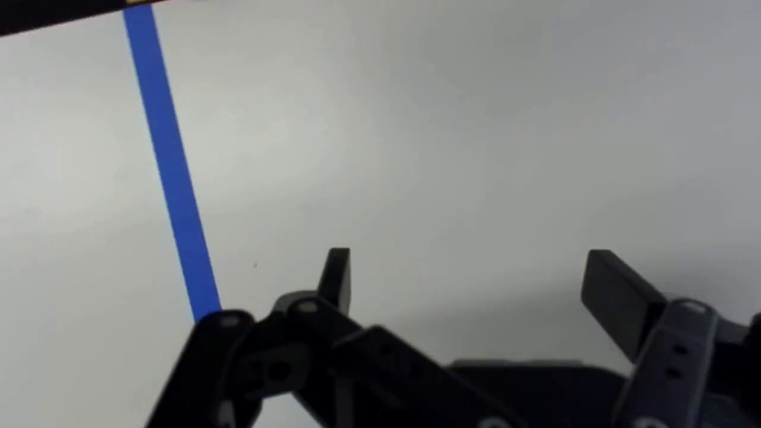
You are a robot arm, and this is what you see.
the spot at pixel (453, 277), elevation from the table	0.0 cm
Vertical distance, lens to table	35.7 cm
